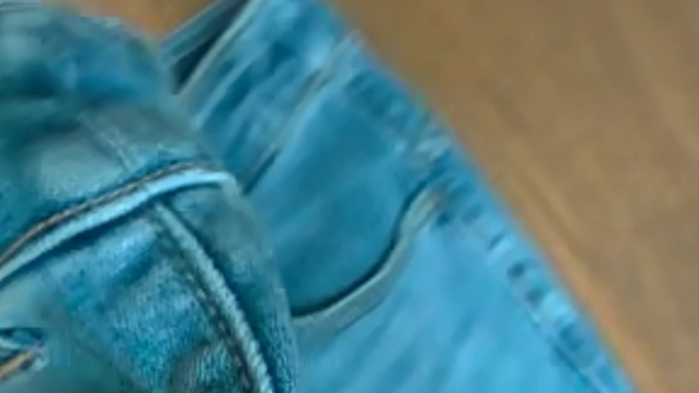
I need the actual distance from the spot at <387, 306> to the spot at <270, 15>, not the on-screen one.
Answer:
12.2 centimetres
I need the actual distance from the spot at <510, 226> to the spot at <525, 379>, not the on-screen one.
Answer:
6.3 centimetres
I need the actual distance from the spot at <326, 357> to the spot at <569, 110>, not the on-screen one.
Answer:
16.2 centimetres
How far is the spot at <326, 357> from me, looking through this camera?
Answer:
29.1 centimetres
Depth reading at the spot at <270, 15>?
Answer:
30.8 centimetres
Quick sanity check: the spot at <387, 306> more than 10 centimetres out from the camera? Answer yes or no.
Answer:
Yes
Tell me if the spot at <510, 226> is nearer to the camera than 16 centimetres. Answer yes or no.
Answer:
No
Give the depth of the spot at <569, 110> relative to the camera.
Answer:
36.5 centimetres
